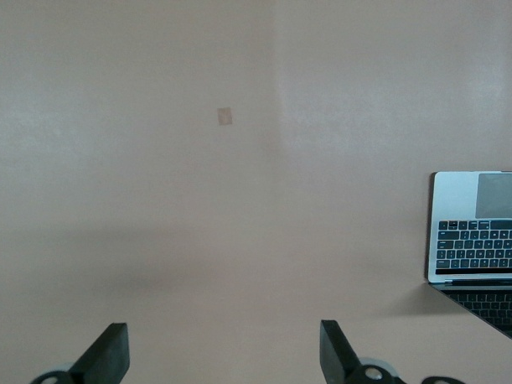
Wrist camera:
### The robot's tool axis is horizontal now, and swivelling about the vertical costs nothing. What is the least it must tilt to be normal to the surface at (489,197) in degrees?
90

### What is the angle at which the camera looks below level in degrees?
84

